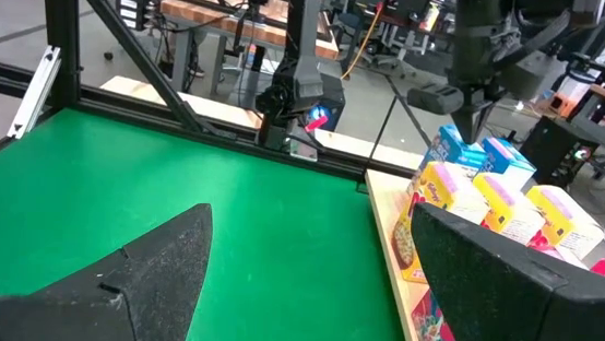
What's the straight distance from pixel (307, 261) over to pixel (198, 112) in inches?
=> around 15 inches
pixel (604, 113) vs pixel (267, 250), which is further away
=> pixel (604, 113)
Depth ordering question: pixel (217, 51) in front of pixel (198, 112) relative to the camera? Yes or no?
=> no
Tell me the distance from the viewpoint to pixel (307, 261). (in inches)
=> around 18 inches
